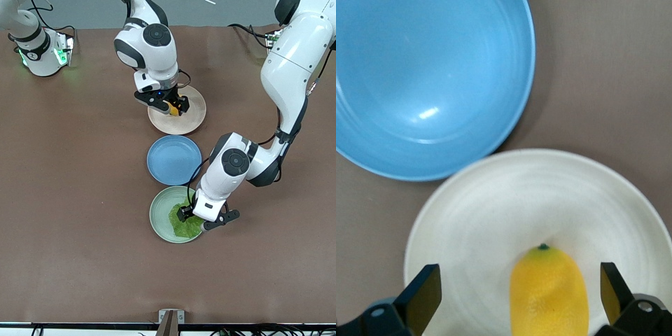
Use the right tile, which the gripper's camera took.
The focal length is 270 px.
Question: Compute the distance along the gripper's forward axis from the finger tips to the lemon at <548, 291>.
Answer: Measured along the approach axis, the fingertips are short of the lemon at <548, 291> by 6 mm.

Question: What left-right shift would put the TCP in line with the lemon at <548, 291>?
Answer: The left/right displacement of the lemon at <548, 291> relative to the tool tip is 17 mm right.

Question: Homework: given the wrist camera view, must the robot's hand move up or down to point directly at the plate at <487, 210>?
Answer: The gripper, to aim squarely at the plate at <487, 210>, must move in the image up.

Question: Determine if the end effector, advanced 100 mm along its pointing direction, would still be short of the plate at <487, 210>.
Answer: no

